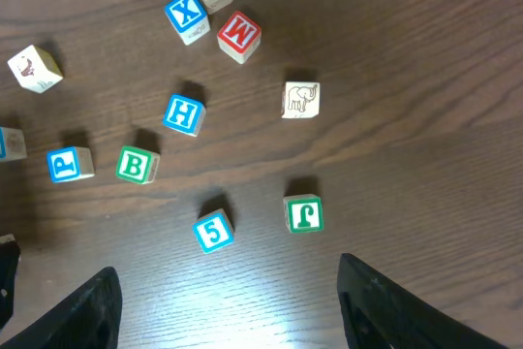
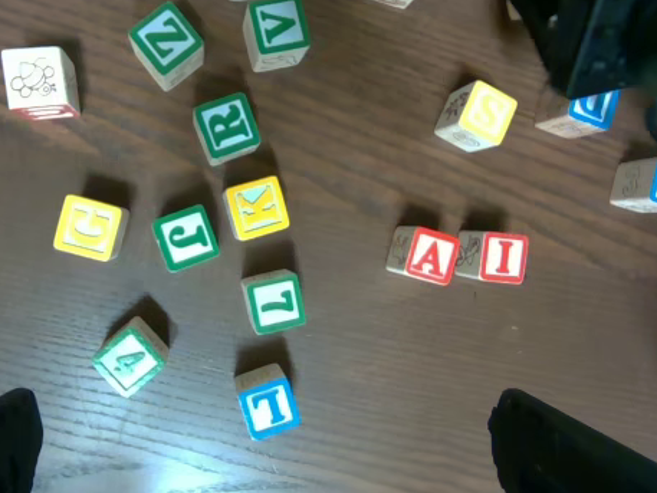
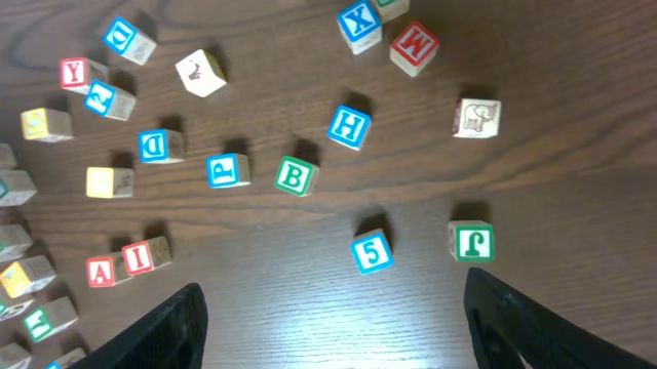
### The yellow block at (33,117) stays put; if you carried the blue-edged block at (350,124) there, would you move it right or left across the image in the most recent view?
Left.

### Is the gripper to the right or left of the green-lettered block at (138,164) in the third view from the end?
Right.

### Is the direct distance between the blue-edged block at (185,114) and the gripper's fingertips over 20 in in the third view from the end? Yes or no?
No.

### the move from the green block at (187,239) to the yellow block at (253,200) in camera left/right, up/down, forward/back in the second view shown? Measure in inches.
Right 1.4 in, up 0.8 in, forward 0.1 in.

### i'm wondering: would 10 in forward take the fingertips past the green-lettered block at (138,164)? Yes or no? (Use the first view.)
Yes.

